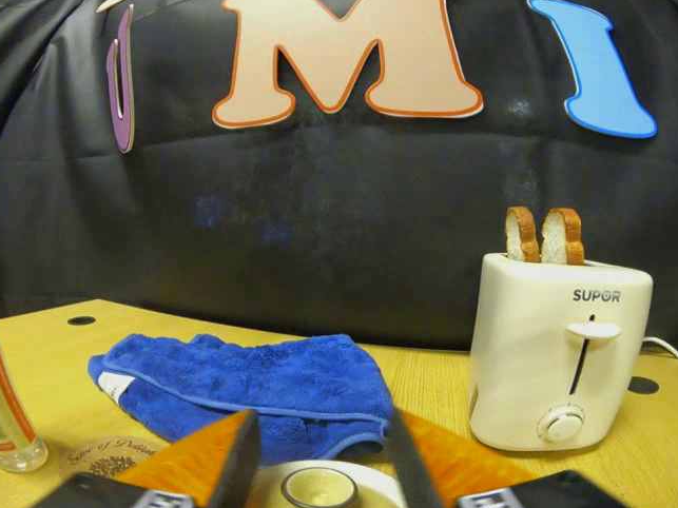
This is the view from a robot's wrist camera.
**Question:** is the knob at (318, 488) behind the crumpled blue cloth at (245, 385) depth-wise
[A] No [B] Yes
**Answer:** [A] No

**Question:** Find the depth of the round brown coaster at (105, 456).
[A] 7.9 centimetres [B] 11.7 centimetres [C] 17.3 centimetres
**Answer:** [C] 17.3 centimetres

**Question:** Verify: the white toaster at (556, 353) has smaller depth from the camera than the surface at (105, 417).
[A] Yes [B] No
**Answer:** [A] Yes

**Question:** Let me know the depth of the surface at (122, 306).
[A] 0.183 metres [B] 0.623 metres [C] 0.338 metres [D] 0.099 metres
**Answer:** [B] 0.623 metres

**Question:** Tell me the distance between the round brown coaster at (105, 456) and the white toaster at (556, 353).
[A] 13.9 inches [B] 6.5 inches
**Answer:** [A] 13.9 inches

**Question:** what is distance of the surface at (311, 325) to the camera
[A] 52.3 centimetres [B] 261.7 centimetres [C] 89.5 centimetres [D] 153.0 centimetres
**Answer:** [A] 52.3 centimetres

